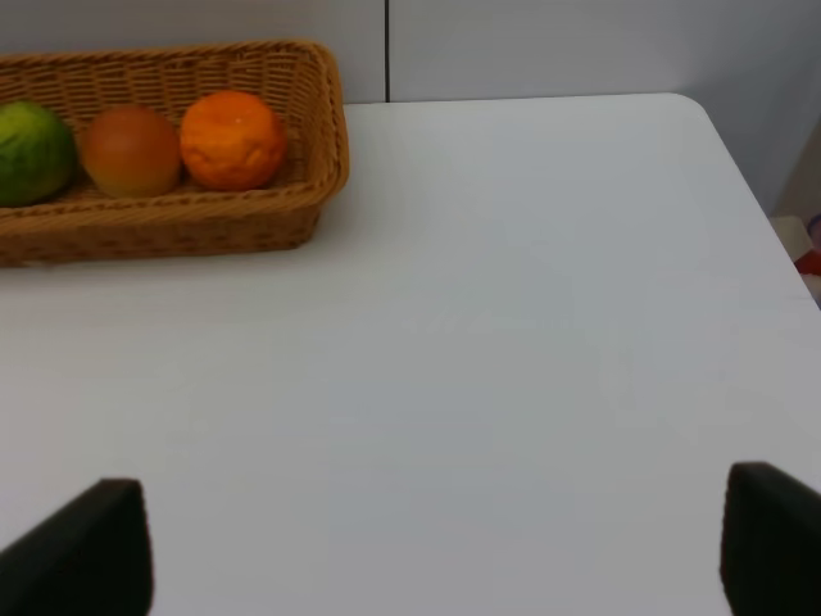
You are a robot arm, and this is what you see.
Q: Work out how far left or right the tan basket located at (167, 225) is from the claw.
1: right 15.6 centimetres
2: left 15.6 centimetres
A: 2
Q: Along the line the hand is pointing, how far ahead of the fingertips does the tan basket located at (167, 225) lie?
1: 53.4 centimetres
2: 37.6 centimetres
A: 2
